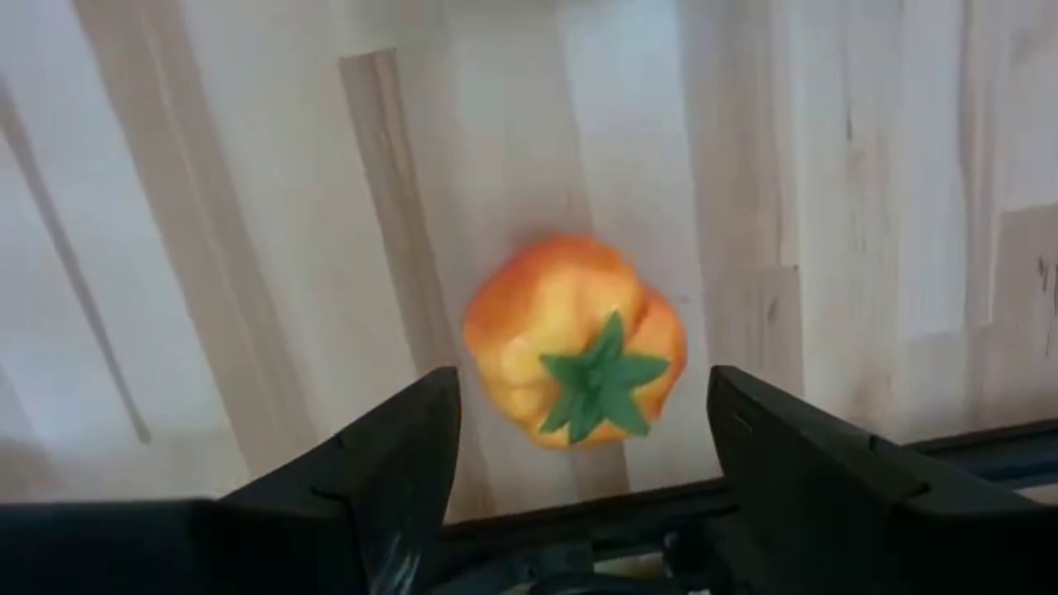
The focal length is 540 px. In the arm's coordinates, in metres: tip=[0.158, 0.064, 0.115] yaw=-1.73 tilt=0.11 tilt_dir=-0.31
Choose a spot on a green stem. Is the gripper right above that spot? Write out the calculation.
Green stem: at (574, 362)
Spot straight below the gripper: (563, 309)
Offset right in the picture ≈ 0.004 m
Offset up in the picture ≈ -0.018 m
Picture right, in the arm's axes = (cos(yaw), sin(yaw)) = (cos(-1.73), sin(-1.73)) = (-0.159, -0.987)
Picture up, in the arm's axes = (-sin(yaw), cos(yaw)) = (0.987, -0.159)
Move = offset right × picture right + offset up × picture up = 0.004 × (-0.159, -0.987) + (-0.018) × (0.987, -0.159) = (-0.018, -0.001) m
Target = tip + move = (0.158, 0.064) + (-0.018, -0.001) = (0.140, 0.063) m
Length of the move = √((-0.018)² + (-0.001)²) = 0.018 m
Lined up (within 0.02 m)? 0.018 < 0.02, so yes
